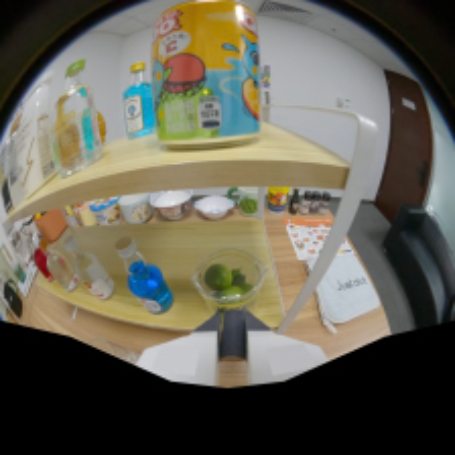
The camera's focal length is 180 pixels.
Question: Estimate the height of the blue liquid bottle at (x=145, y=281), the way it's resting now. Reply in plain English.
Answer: I'd say 9.8 centimeters.

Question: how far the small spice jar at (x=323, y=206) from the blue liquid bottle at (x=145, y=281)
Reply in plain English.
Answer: Just about 61.8 centimeters.

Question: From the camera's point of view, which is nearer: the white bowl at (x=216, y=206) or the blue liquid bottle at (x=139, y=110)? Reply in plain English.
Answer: I'd say the blue liquid bottle.

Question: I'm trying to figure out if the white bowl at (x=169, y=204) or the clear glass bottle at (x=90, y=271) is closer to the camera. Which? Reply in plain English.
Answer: The clear glass bottle is closer to the camera.

